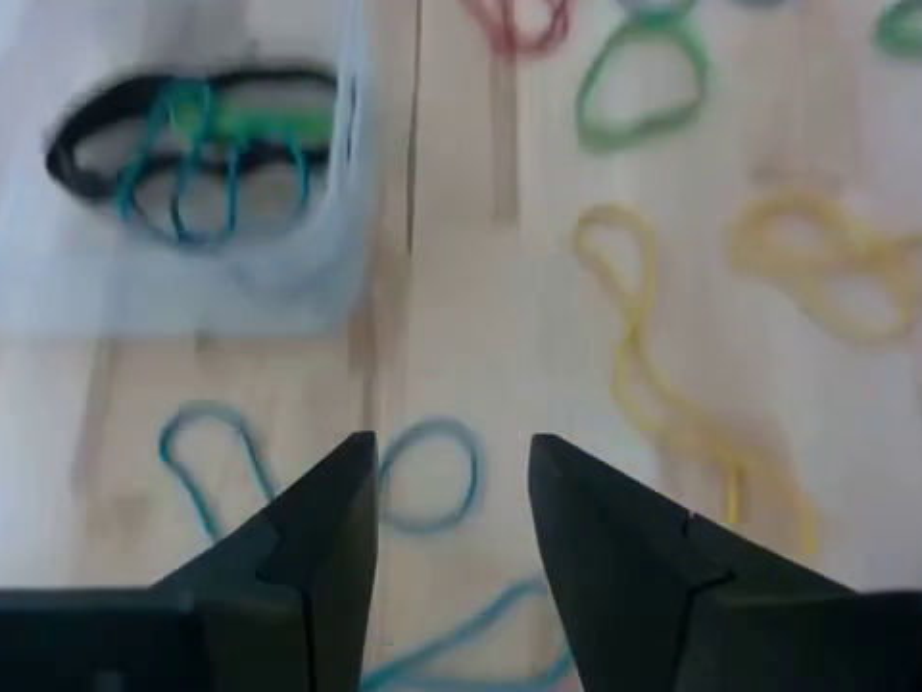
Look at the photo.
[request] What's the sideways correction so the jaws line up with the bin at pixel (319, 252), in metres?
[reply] 0.044 m to the left.
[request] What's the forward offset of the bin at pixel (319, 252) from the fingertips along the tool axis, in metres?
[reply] ~0.160 m.
